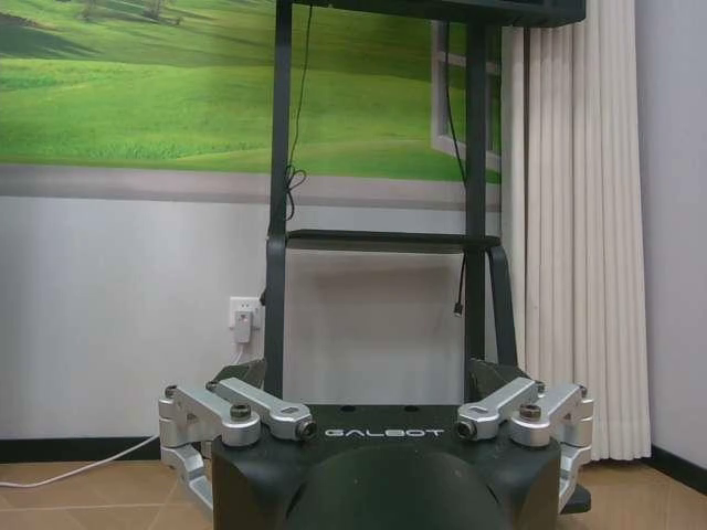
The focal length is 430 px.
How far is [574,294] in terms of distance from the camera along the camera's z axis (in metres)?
1.123

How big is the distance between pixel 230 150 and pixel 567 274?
0.956 metres

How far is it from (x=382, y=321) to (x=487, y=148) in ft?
1.934

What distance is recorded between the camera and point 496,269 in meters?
0.998

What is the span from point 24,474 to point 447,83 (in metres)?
1.503

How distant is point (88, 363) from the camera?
3.676 feet

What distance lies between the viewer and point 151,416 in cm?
111.3

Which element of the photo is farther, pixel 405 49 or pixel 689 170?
pixel 405 49

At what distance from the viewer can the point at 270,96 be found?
1.187 metres

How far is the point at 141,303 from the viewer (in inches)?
44.80

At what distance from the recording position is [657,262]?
113.2 centimetres

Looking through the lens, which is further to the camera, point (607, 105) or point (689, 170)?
point (607, 105)

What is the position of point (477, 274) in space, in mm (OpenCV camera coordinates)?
(337, 14, 1125)

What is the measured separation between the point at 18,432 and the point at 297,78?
46.81 inches

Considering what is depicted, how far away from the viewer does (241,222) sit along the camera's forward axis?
117.1cm

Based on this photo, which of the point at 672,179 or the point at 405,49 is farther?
the point at 405,49

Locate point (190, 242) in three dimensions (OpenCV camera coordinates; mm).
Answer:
(-424, -71, 1155)

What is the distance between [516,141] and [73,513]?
1.328m

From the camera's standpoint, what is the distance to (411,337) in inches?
47.96

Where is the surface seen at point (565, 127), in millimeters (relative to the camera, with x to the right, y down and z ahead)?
(578, -378, 1141)

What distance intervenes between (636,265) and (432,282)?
53.9 centimetres
